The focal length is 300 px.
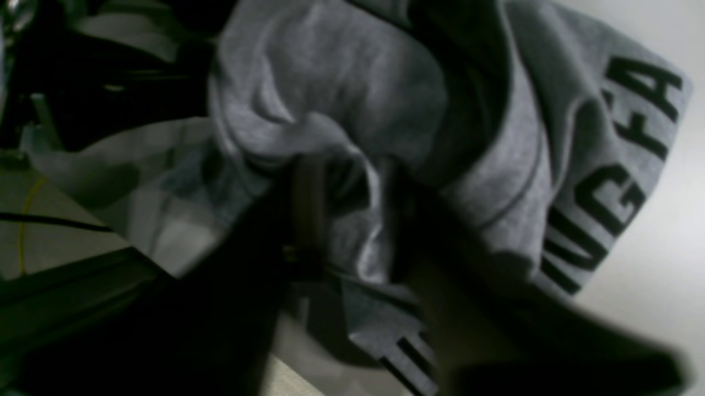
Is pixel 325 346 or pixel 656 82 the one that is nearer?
pixel 656 82

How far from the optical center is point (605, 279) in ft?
0.600

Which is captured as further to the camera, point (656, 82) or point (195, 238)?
point (195, 238)

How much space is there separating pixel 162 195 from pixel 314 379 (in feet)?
0.526

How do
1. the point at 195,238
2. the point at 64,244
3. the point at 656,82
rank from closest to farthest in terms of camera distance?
the point at 656,82, the point at 195,238, the point at 64,244

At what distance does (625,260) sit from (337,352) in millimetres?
189

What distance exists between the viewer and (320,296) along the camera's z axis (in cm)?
19.9

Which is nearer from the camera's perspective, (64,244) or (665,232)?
(665,232)

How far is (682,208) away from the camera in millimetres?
178

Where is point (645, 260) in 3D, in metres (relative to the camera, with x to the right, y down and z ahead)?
(0.178, 0.038, 0.181)

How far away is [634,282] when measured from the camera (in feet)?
0.595

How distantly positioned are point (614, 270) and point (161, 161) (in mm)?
293

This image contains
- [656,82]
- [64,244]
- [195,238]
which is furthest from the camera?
[64,244]

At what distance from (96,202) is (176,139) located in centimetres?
7.6

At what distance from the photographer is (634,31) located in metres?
0.173

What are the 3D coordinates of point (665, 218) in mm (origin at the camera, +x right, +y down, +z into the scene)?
(188, 12, 179)

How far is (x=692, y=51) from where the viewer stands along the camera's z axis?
0.170 metres

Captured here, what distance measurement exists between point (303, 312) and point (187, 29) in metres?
0.191

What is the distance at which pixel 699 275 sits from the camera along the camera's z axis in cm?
17.9

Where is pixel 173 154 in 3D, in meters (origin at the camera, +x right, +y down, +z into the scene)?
(-0.115, -0.028, 0.192)

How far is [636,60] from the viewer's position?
0.483ft

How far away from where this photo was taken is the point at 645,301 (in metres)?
0.181

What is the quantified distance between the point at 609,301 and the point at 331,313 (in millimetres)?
173
